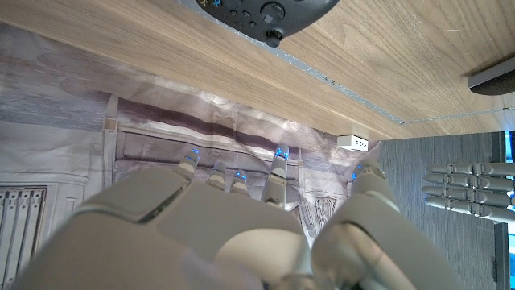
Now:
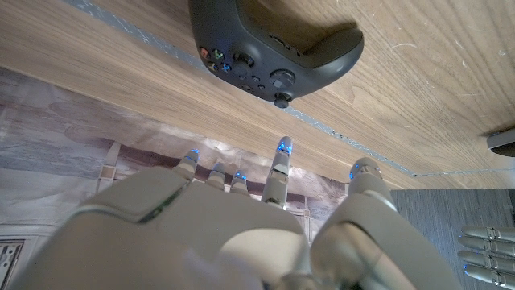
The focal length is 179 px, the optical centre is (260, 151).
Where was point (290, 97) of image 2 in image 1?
[282, 34]
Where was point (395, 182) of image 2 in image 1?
[385, 132]
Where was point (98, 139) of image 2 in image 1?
[95, 92]
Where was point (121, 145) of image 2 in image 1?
[119, 98]
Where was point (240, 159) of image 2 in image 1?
[236, 112]
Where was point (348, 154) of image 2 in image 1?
[340, 103]
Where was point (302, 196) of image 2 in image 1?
[297, 148]
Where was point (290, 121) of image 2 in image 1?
[284, 67]
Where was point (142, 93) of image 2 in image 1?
[133, 41]
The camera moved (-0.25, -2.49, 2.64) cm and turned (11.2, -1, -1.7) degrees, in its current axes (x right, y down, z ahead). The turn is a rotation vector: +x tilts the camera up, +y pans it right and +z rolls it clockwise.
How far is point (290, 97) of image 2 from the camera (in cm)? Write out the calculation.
In image 1: (282, 34)
Lens distortion: small, but non-square pixels can throw off triangulation
Estimated depth ~ 19.8 cm
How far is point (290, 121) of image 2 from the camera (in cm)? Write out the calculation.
In image 1: (284, 67)
Lens distortion: small, but non-square pixels can throw off triangulation
Estimated depth ~ 34.5 cm
